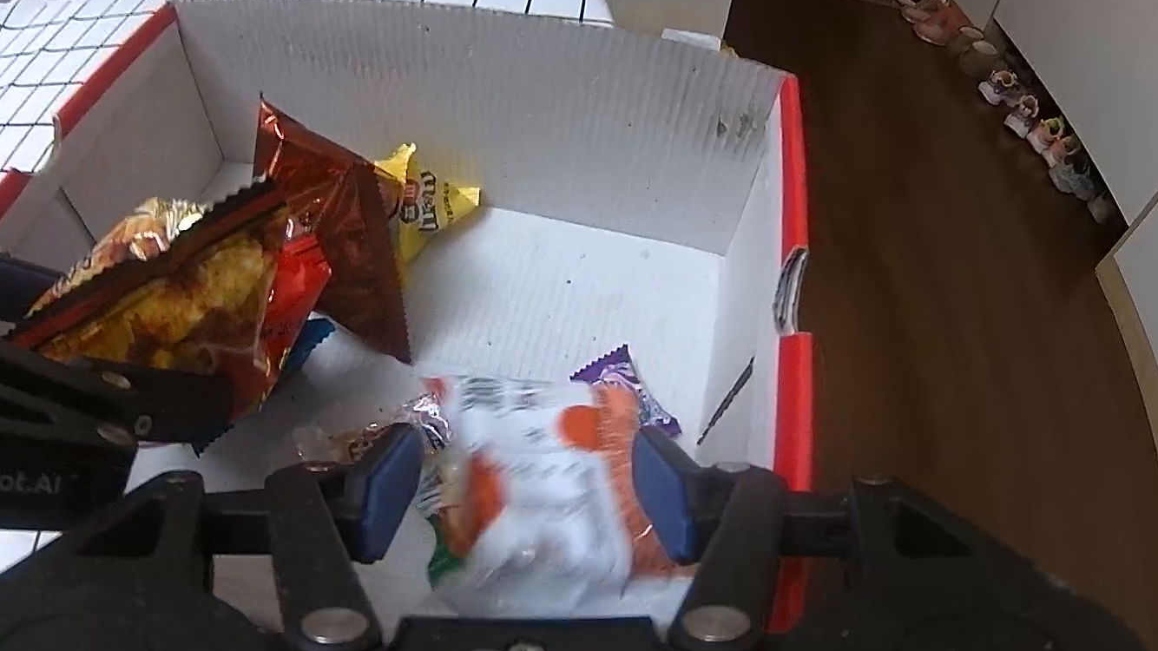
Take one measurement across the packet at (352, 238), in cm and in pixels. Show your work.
Real size ≈ 10.9 cm
Opposite edges: (297, 121), (410, 360)
Apparent size = √((410 - 297)² + (360 - 121)²) = 264 px
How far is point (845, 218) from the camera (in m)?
1.348
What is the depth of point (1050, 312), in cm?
120.0
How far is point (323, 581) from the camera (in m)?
0.065
